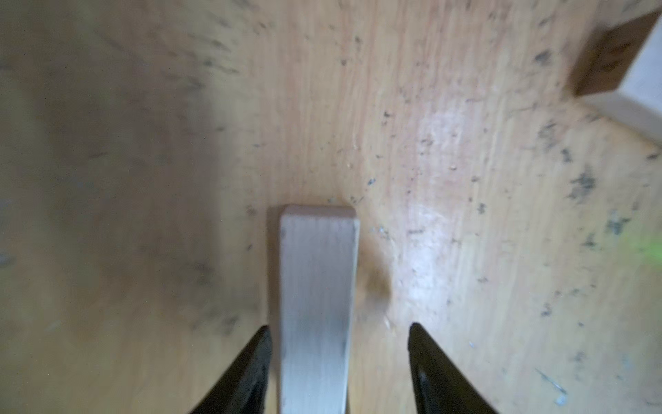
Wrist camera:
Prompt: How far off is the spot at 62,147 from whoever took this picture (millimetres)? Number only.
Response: 88

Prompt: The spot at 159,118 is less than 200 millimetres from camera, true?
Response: Yes

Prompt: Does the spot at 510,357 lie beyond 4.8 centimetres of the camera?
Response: Yes

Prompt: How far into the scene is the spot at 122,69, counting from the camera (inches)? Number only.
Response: 3.2

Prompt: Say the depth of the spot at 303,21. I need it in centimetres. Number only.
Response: 8.1

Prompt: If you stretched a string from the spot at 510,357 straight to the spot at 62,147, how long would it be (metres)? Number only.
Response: 0.218

